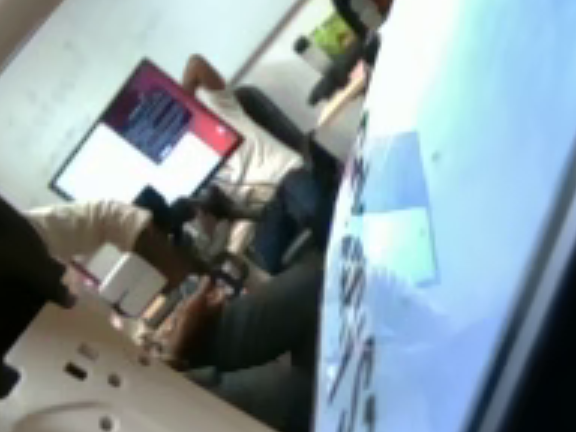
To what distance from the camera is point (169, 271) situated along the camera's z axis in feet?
8.320

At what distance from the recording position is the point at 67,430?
0.348 m

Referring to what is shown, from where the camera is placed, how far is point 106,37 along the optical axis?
143.86 inches

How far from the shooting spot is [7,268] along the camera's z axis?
35.8cm

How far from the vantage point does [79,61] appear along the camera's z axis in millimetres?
3656

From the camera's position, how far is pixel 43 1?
266 millimetres

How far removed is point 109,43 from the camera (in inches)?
144.06

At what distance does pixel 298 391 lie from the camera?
1873 mm
